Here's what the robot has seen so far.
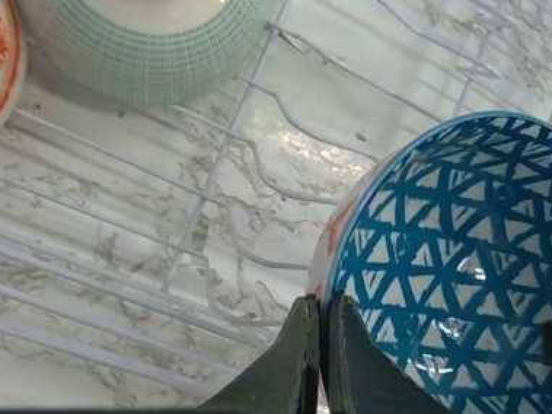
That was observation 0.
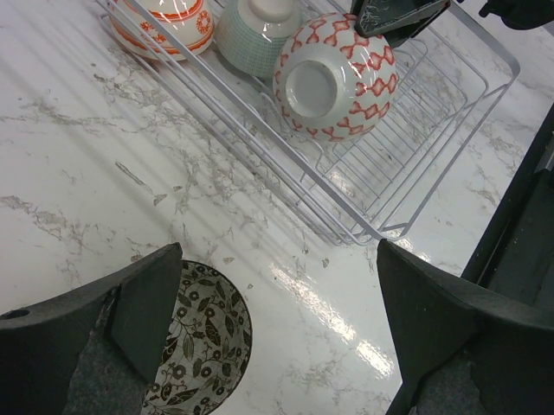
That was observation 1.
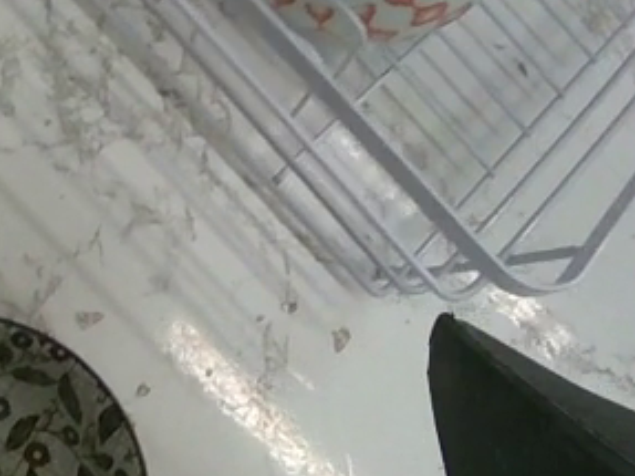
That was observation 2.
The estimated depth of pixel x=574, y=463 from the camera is 98mm.
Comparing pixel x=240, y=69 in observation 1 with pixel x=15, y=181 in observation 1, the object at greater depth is pixel x=240, y=69 in observation 1.
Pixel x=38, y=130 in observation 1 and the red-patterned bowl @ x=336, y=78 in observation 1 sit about 289mm from each other.
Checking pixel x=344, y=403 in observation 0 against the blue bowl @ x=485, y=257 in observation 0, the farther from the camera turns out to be the blue bowl @ x=485, y=257 in observation 0.
